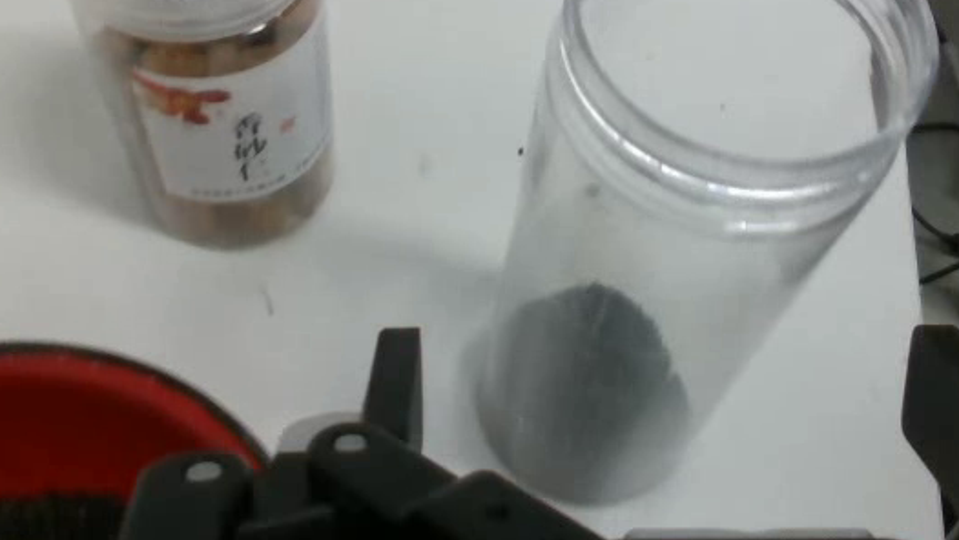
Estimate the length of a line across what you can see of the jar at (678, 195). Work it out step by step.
Physical size ≈ 5.9 cm
Edges: (531, 122), (815, 264)
Size in pixels = √((815 − 531)² + (264 − 122)²) = 318 px
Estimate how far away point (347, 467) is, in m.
0.134
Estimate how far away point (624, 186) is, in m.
0.187
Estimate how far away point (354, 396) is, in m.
0.330
